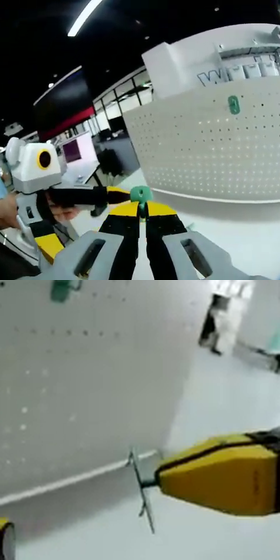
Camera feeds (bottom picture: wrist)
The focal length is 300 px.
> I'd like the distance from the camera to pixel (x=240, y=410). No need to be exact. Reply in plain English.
The z-distance from the camera to pixel (x=240, y=410) is 1.04 m.
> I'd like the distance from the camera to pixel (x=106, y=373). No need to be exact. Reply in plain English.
The z-distance from the camera to pixel (x=106, y=373) is 0.45 m.
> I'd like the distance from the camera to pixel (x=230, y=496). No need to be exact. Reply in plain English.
The z-distance from the camera to pixel (x=230, y=496) is 0.11 m.
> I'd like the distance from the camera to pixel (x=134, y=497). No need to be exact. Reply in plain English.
The z-distance from the camera to pixel (x=134, y=497) is 0.51 m.
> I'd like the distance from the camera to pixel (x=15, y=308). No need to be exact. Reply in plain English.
The z-distance from the camera to pixel (x=15, y=308) is 0.30 m.
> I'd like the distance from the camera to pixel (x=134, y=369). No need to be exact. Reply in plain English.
The z-distance from the camera to pixel (x=134, y=369) is 0.49 m.
